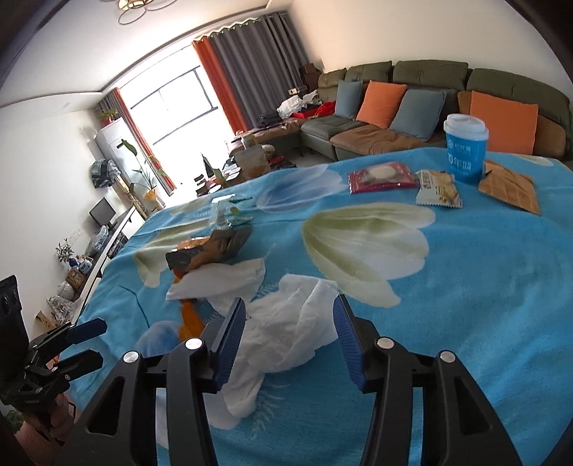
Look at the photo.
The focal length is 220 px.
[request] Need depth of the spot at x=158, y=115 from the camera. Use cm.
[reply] 292
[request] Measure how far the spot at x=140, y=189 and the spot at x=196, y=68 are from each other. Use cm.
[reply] 230
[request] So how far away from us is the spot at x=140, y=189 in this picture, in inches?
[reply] 113
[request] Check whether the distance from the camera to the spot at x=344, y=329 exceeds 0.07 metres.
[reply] Yep
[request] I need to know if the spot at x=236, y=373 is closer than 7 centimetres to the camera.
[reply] Nope
